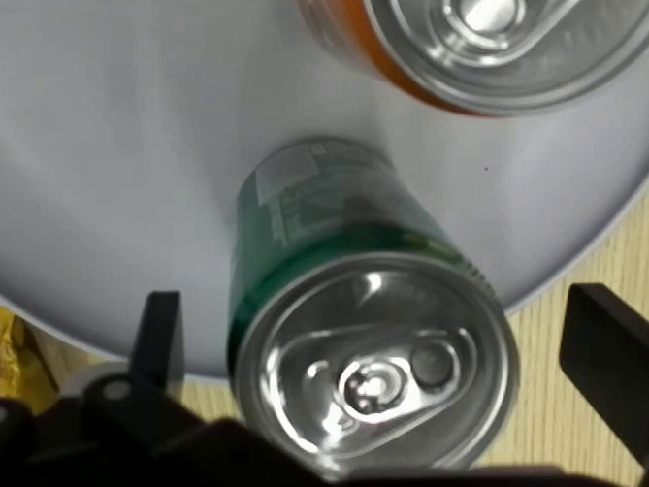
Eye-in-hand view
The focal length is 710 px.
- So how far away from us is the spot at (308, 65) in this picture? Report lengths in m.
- ~0.219 meters.
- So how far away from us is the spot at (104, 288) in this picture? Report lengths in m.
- ~0.232 meters.
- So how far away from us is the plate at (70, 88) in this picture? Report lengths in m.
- ~0.214 meters.
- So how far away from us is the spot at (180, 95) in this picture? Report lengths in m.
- ~0.218 meters.
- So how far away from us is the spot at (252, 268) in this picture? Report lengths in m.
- ~0.148 meters.
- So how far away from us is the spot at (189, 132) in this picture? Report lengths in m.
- ~0.222 meters.
